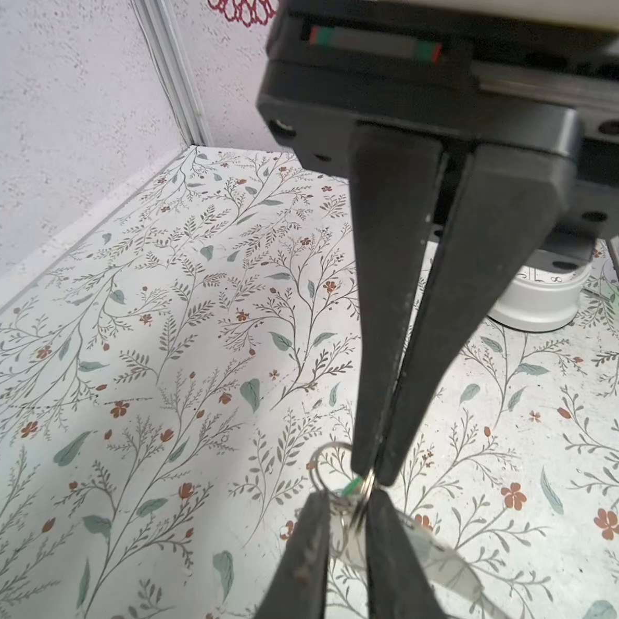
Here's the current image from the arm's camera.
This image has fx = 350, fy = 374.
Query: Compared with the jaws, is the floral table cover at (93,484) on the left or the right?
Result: left
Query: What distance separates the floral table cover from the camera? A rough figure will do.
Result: 11 inches
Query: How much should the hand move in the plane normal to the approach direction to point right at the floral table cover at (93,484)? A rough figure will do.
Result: 8 inches to the left / 6 inches down
